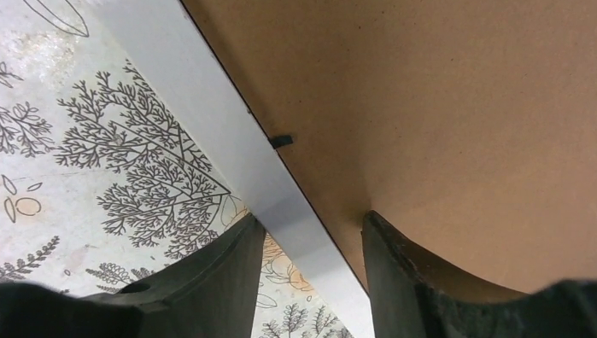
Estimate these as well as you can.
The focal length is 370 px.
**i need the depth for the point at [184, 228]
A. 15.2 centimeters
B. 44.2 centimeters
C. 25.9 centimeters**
A

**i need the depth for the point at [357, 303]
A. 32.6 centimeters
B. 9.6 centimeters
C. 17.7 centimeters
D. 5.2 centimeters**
C

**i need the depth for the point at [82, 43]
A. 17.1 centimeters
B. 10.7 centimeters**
B

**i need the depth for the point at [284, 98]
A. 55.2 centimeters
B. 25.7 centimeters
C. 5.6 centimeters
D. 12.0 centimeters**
D

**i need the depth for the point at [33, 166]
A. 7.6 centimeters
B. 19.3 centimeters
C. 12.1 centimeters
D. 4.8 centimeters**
C

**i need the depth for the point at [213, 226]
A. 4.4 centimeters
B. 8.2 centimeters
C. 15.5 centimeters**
C

